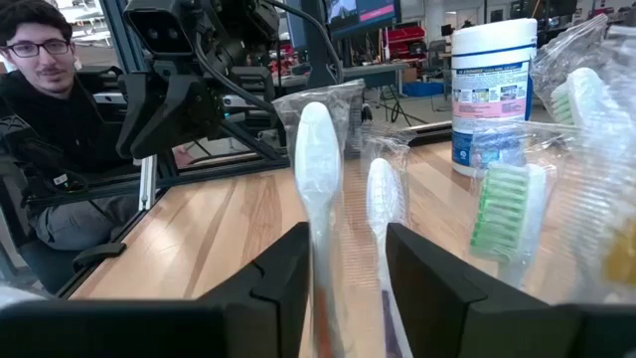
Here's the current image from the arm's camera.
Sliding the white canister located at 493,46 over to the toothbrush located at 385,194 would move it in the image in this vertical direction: down.
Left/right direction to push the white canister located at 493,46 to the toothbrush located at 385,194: left.
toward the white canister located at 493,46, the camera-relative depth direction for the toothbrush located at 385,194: farther
